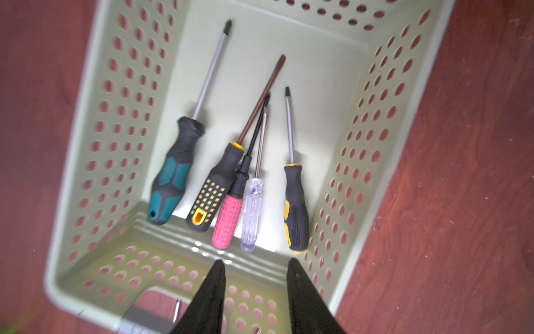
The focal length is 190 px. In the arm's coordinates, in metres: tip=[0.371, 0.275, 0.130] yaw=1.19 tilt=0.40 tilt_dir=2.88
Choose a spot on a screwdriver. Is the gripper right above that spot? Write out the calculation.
Screwdriver: at (295, 215)
Going straight down, the gripper lands at: (265, 206)
Gap right in the picture ≈ 0.031 m
Gap up in the picture ≈ -0.002 m
Picture right, in the arm's axes = (cos(yaw), sin(yaw)) = (cos(1.19), sin(1.19)) = (0.372, 0.928)
Picture up, in the arm's axes = (-sin(yaw), cos(yaw)) = (-0.928, 0.372)
Move = gap right · picture right + gap up · picture up = 0.031 · (0.372, 0.928) + (-0.002) · (-0.928, 0.372) = (0.013, 0.028) m
Target = tip + move = (0.371, 0.275) + (0.013, 0.028) = (0.384, 0.303) m
Distance to move = √(0.013² + 0.028²) = 0.031 m
Lined up (within 0.02 m)? 0.031 ≥ 0.02, so no
